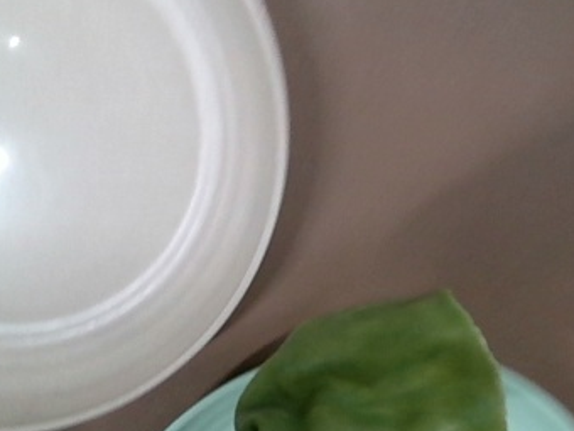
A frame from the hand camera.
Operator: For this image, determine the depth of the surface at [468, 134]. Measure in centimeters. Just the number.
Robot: 22.9
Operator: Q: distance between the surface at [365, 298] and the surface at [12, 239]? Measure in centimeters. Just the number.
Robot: 12.6
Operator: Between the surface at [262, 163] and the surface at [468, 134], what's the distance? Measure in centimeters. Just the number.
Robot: 7.4
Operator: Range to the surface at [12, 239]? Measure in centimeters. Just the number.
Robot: 22.9
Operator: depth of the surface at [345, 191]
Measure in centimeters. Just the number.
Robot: 23.2
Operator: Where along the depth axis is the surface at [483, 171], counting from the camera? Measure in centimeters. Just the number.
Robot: 23.2
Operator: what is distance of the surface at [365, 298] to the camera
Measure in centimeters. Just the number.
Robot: 24.0
